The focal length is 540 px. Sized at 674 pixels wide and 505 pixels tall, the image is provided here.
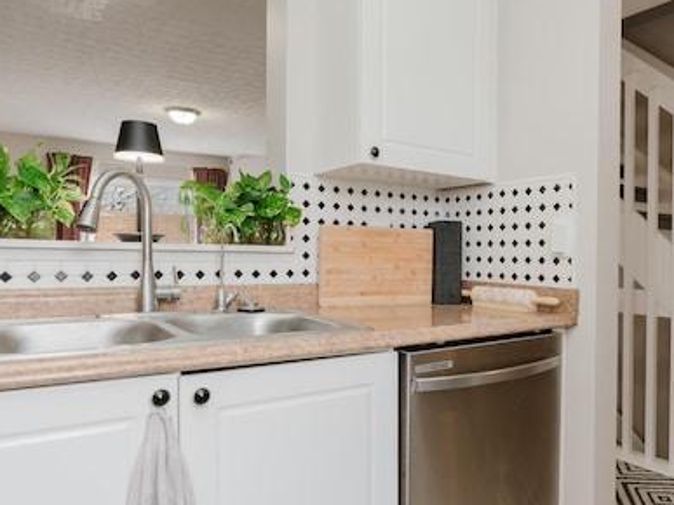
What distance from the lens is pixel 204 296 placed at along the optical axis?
176cm

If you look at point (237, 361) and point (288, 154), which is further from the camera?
point (288, 154)

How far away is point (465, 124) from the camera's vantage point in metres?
1.88

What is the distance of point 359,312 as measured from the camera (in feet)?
5.84

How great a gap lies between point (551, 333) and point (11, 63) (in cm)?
445

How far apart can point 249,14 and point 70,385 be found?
9.32ft

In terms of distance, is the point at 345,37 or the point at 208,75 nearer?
the point at 345,37

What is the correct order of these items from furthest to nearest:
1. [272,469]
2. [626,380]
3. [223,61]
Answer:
1. [223,61]
2. [626,380]
3. [272,469]

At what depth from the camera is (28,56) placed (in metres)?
4.22

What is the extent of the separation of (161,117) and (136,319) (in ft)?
15.8

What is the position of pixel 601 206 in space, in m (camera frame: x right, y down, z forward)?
(0.82, -0.14, 1.58)

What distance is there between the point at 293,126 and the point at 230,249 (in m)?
0.49

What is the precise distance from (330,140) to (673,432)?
2164mm

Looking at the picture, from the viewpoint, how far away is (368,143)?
169cm

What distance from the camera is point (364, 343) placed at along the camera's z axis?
1.23 m

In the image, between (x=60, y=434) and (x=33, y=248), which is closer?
(x=60, y=434)

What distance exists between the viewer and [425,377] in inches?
50.7

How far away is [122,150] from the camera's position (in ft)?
7.37

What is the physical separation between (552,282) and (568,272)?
2.9 inches

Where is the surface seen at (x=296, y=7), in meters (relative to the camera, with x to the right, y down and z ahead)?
(-0.13, -0.84, 1.93)

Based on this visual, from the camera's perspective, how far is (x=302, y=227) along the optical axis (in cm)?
194

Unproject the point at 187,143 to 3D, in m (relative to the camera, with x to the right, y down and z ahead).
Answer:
(-1.84, -1.36, 7.14)

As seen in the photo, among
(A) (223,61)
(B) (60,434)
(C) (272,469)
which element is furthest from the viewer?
(A) (223,61)
